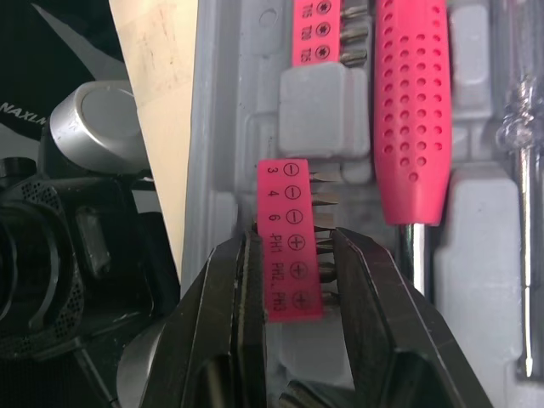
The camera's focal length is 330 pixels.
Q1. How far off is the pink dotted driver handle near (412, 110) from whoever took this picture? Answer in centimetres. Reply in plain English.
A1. Roughly 9.8cm.

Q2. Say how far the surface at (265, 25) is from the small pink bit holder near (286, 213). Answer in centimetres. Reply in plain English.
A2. roughly 8.2cm

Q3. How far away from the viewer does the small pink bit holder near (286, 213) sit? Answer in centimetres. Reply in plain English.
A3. Looks like 9.7cm.

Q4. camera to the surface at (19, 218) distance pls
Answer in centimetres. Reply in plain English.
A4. About 20.2cm from the camera.

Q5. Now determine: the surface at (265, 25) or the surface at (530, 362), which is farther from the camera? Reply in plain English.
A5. Looks like the surface at (265, 25).

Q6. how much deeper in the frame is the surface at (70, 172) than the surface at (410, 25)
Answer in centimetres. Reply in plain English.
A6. I'd say 20.0cm.

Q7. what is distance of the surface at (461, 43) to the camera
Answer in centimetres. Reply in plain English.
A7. Roughly 10.4cm.

